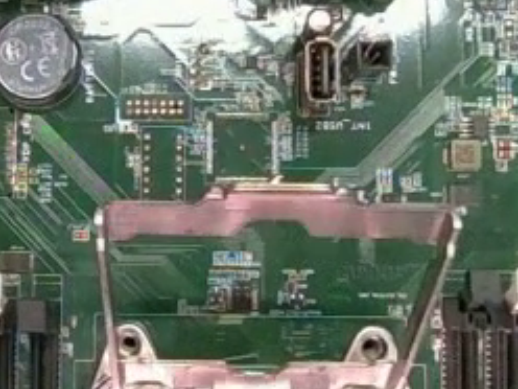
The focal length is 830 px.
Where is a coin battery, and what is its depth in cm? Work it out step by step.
Location: (34, 59)
Endpoints: (4, 21), (65, 99)
Apparent size = √((65 − 4)² + (99 − 21)²) = 99 px
Real size ≈ 2.3 cm
Depth = focal length × real size / apparent size = 830 × 2.3 / 99 = 19.3 cm
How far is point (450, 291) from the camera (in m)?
0.19
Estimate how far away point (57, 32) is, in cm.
18.8
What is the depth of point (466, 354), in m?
0.19
